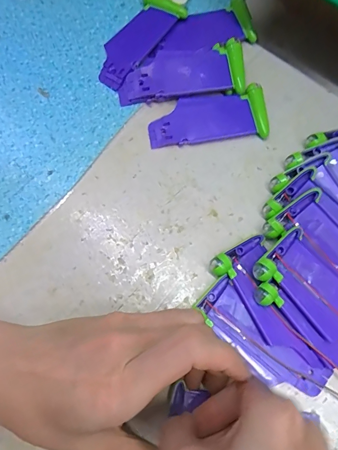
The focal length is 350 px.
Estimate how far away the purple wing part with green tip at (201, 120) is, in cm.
26.7
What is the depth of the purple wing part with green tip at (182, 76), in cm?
27.2
